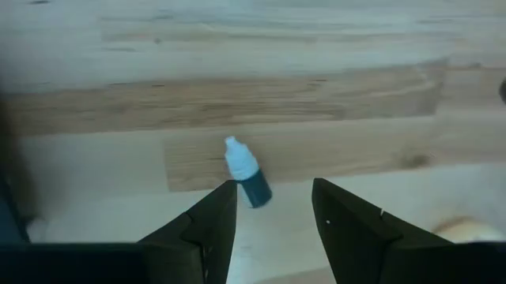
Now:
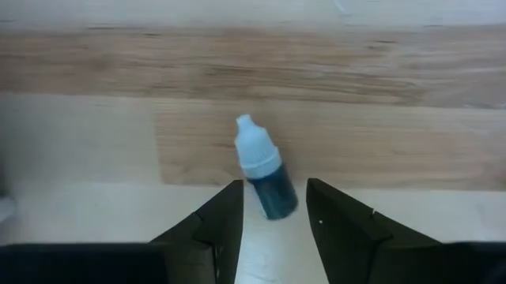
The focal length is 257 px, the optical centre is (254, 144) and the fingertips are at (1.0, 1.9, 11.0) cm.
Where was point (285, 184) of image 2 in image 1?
[263, 181]
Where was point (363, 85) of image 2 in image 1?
[308, 109]
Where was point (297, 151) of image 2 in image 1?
[270, 157]
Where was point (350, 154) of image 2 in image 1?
[305, 155]
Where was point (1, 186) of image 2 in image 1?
[33, 209]
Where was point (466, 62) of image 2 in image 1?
[371, 90]
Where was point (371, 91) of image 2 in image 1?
[313, 112]
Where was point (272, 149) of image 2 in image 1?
[252, 158]
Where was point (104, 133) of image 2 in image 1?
[123, 159]
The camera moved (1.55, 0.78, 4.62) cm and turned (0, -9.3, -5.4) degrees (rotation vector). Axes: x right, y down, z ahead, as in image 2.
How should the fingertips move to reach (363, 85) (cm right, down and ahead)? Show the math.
Same point in image 1: (308, 109)
Lens distortion: small
With the camera's turn undone = (308, 109) rotated by (0, 9.3, 5.4) degrees = (357, 115)
Disparity in y = 115 - 85 = 30 px
Pixels from centre = 115 - 144 = -29 px
Depth = (focal length × move down - pixels from centre × move ahead) / disparity = (257 × 0.78 - (-29) × 4.62) / 30 = (200.46 - (-133.98)) / 30 = 334.44 / 30 = 11.1 cm
Right of the camera = (x - centre x) × depth / focal length = (363 - 254) × 11.1 / 257 = 4.7 cm
Down from the camera = (y - centre y) × depth / focal length = (85 - 144) × 11.1 / 257 = -2.5 cm
From the fingertips = (right, down, depth) - fingertips = (4.7, -2.5, 11.1) - (1.0, 1.9, 11.0) = (3.7, -4.4, 0.1) cm
Is that point where the fingertips would close? no
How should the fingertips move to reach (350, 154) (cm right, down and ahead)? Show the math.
Same point in image 1: (305, 155)
Lens distortion: small
With the camera's turn undone = (305, 155) rotated by (0, 9.3, 5.4) degrees = (349, 163)
Disparity in y = 163 - 154 = 9 px, too small to triangulate
Estimated depth ≈ 12.6 cm
Right of the camera = (x - centre x) × depth / focal length = (350 - 254) × 12.6 / 257 = 4.7 cm
Down from the camera = (y - centre y) × depth / focal length = (154 - 144) × 12.6 / 257 = 0.5 cm
From the fingertips = (right, down, depth) - fingertips = (4.7, 0.5, 12.6) - (1.0, 1.9, 11.0) = (3.7, -1.4, 1.6) cm
Is that point where the fingertips would close? no
